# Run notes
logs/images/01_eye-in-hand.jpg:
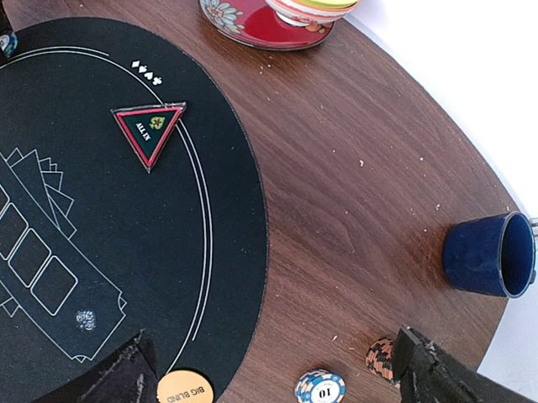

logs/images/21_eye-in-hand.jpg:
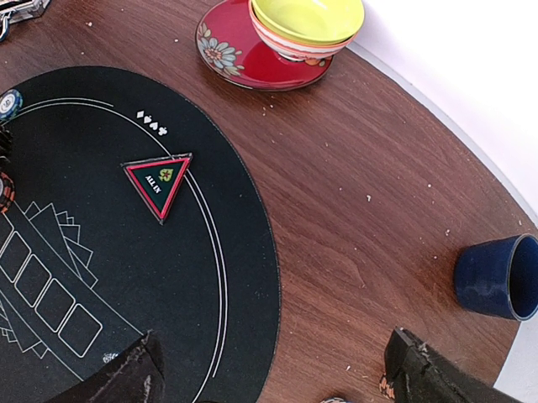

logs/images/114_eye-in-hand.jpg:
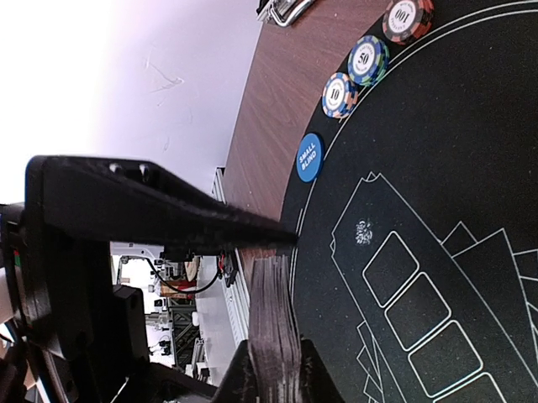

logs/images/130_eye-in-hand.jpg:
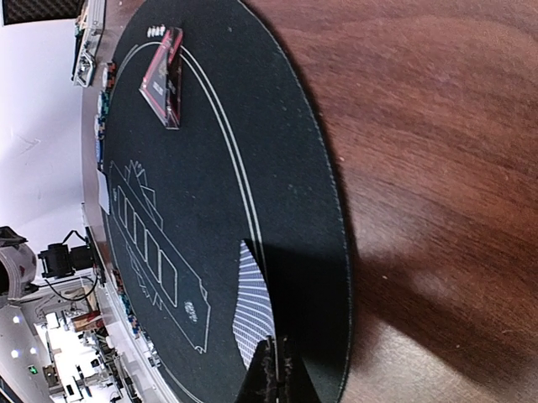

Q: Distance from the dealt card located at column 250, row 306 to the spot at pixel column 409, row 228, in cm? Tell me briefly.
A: Looks like 8.7 cm.
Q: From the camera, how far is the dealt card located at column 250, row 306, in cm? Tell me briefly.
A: Looks like 13.4 cm.
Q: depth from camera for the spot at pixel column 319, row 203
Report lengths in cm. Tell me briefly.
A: 10.5 cm.
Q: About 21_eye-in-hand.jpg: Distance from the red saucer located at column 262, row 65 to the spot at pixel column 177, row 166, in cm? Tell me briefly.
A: About 14.3 cm.
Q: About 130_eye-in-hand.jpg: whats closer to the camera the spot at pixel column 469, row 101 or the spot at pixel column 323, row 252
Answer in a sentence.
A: That would be the spot at pixel column 469, row 101.
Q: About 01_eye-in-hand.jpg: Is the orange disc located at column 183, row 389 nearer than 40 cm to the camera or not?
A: yes
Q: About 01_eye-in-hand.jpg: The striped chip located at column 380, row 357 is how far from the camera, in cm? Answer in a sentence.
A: Its depth is about 22.6 cm.
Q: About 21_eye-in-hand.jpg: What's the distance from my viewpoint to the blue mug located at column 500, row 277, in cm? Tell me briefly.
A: 20.1 cm, roughly.
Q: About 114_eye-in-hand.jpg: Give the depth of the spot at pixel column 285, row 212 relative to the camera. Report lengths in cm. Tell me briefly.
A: 33.0 cm, roughly.
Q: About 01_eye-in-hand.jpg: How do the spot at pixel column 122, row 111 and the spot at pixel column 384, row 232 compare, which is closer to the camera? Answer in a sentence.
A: The spot at pixel column 122, row 111 is closer.
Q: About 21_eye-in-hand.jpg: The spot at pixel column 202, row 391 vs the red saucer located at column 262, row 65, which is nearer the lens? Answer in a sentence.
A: The spot at pixel column 202, row 391 is nearer.
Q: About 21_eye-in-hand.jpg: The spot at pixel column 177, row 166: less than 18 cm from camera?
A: no
